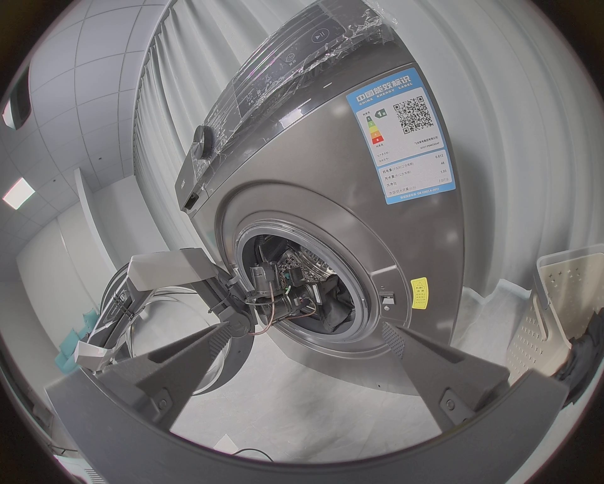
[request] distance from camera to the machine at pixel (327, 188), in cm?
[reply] 17.6 cm, roughly.
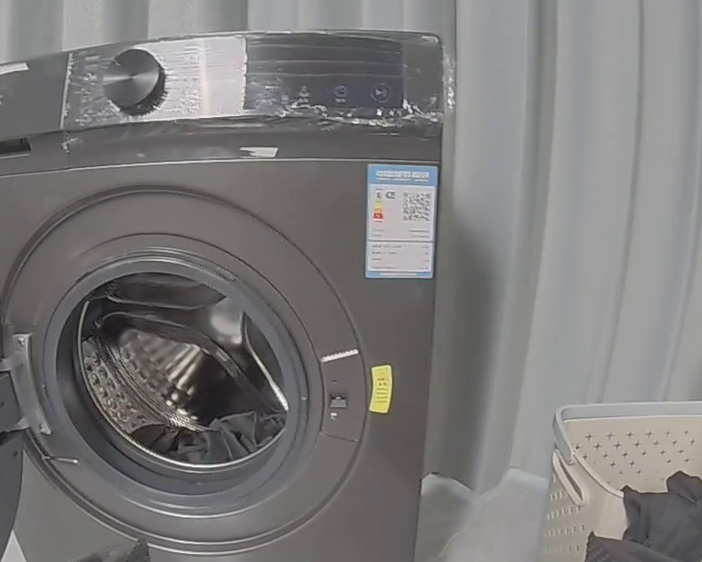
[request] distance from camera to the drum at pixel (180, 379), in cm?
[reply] 84.2 cm, roughly.
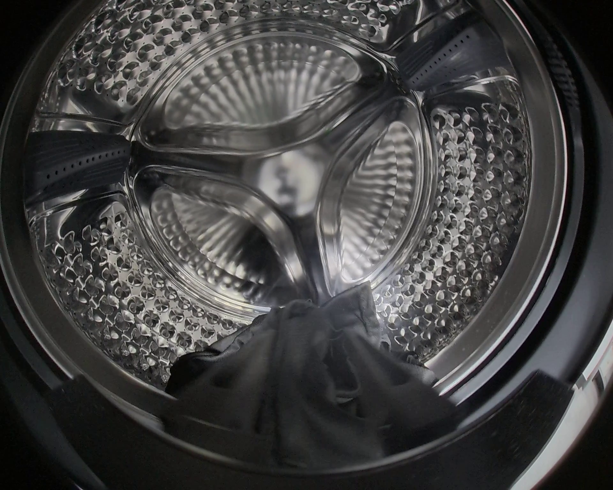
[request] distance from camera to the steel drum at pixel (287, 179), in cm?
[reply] 20.2 cm, roughly.
